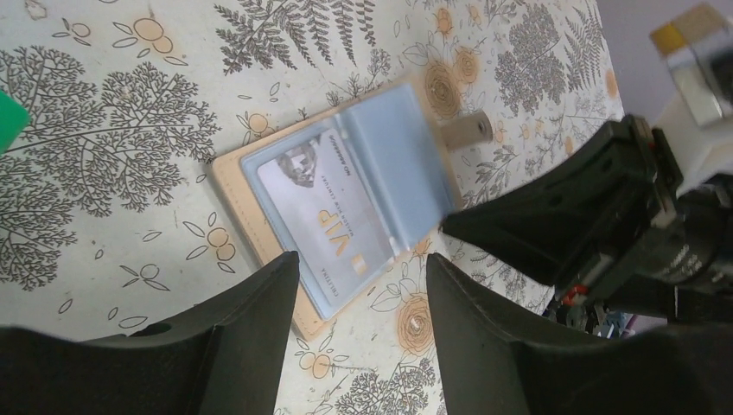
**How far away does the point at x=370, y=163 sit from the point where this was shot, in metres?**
Looks like 0.229 m.

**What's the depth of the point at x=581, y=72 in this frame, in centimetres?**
About 44.6 cm.

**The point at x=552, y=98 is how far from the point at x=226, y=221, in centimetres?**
approx 36.6 cm

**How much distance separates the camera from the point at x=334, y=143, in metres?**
Estimated at 0.217 m.

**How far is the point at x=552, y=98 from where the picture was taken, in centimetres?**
About 39.6 cm.

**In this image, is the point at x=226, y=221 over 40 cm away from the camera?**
Nope.

